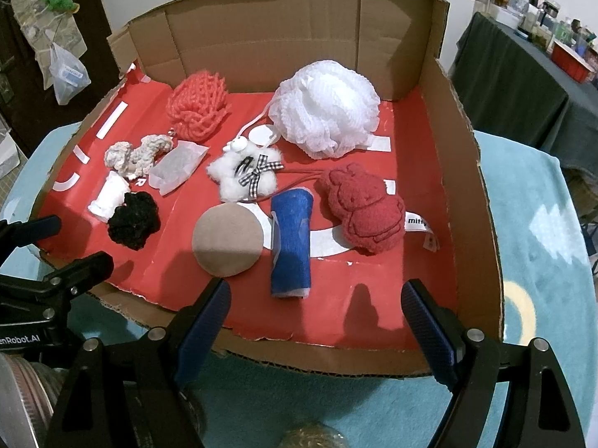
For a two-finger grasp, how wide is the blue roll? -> The breadth of the blue roll is about 0.025 m.
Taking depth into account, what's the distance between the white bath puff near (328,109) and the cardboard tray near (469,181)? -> The estimated distance from the cardboard tray to the white bath puff is 0.110 m.
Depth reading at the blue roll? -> The range from the camera to the blue roll is 0.159 m.
